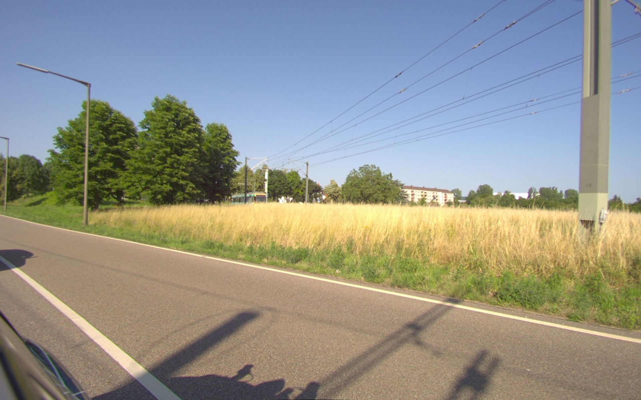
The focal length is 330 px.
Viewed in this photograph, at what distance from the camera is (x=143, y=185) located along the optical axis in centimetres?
2906

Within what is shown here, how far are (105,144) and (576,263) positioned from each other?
36558mm

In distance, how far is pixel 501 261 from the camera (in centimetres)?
642

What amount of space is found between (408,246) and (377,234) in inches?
35.1

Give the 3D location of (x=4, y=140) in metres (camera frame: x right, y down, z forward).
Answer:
(-37.05, -6.77, 39.73)

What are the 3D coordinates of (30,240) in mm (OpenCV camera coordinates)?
(-11637, 1660, 13583)

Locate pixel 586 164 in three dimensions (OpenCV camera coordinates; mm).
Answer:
(5570, -688, 6849)

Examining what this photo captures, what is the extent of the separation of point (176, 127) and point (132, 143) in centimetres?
469

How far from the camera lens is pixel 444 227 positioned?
27.8 feet

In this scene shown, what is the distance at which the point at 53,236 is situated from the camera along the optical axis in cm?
1558

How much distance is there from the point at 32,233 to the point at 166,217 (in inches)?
255

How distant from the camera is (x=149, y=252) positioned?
33.7 ft

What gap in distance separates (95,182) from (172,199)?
7.58 metres

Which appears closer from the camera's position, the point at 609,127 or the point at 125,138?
the point at 609,127

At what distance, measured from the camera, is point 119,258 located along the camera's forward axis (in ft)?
29.9

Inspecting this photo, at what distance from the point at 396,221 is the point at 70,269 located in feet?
27.3

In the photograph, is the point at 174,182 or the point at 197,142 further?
the point at 197,142

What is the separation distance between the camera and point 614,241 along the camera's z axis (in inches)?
226

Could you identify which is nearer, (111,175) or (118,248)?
(118,248)

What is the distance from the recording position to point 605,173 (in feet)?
21.8

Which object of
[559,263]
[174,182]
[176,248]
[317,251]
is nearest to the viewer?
[559,263]

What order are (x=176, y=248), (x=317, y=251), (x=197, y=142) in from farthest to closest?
(x=197, y=142)
(x=176, y=248)
(x=317, y=251)

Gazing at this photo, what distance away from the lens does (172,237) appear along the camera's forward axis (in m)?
14.5
